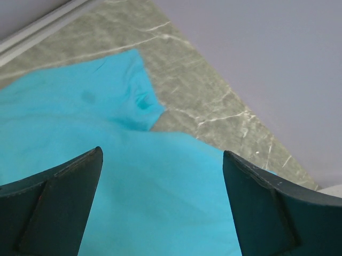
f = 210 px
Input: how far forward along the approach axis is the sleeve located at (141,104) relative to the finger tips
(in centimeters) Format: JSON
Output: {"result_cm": 21.6}
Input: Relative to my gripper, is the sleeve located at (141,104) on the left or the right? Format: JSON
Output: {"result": "left"}
